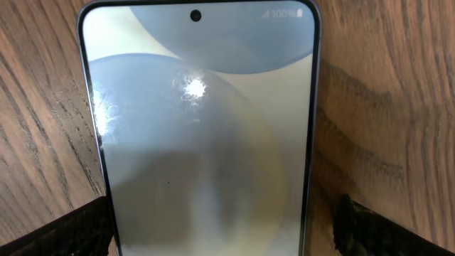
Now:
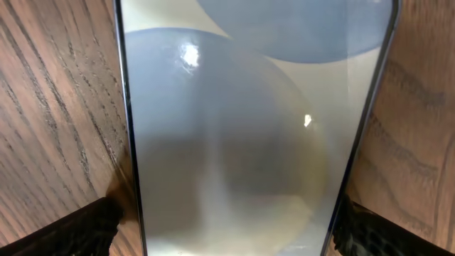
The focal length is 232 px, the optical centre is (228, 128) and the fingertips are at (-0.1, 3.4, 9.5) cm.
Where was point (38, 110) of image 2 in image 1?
[21, 136]
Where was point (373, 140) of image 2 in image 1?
[332, 143]
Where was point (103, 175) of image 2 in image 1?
[81, 194]
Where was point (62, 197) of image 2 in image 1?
[45, 219]
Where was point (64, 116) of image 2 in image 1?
[44, 140]
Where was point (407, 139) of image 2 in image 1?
[364, 139]
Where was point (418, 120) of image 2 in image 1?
[370, 120]
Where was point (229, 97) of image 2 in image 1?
[187, 109]
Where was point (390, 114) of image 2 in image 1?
[343, 116]
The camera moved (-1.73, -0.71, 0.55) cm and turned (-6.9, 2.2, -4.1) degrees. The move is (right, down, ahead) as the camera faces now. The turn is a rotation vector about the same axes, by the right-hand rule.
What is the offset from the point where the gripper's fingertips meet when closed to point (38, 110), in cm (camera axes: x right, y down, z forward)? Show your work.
Same point in image 1: (21, 136)
Lens distortion: small
Without the rotation = (21, 136) rotated by (6.9, -2.2, 4.1) degrees = (4, 92)
Shift in x = 4 − 38 = -34 px
Pixels from centre = 4 − 228 = -224 px
Depth = (focal length × move right − pixels from centre × move ahead) ÷ shift = (232 × (-1.73) − (-224) × 0.55) ÷ (-34) = (-401.36 − (-123.2)) ÷ (-34) = -278.16 ÷ (-34) = 8.2 cm
Right of the camera = (x − centre x) × depth ÷ focal length = (38 − 228) × 8.2 ÷ 232 = -6.7 cm
Down from the camera = (y − centre y) × depth ÷ focal length = (110 − 128) × 8.2 ÷ 232 = -0.6 cm
Offset = (right, down, depth) − fingertips = (-6.7, -0.6, 8.2) − (-0.1, 3.4, 9.5) = (-6.6, -4.0, -1.3) cm
Between the fingers? no
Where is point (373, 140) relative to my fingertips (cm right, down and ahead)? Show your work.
Same point in image 1: (332, 143)
Lens distortion: small
Without the rotation = (332, 143) rotated by (6.9, -2.2, 4.1) degrees = (321, 122)
Shift in x = 321 − 373 = -52 px
Pixels from centre = 321 − 228 = 93 px
Depth = (focal length × move right − pixels from centre × move ahead) ÷ shift = (232 × (-1.73) − 93 × 0.55) ÷ (-52) = (-401.36 − 51.15) ÷ (-52) = -452.51 ÷ (-52) = 8.7 cm
Right of the camera = (x − centre x) × depth ÷ focal length = (373 − 228) × 8.7 ÷ 232 = 5.4 cm
Down from the camera = (y − centre y) × depth ÷ focal length = (140 − 128) × 8.7 ÷ 232 = 0.4 cm
Offset = (right, down, depth) − fingertips = (5.4, 0.4, 8.7) − (-0.1, 3.4, 9.5) = (5.5, -3.0, -0.8) cm
Between the fingers? no
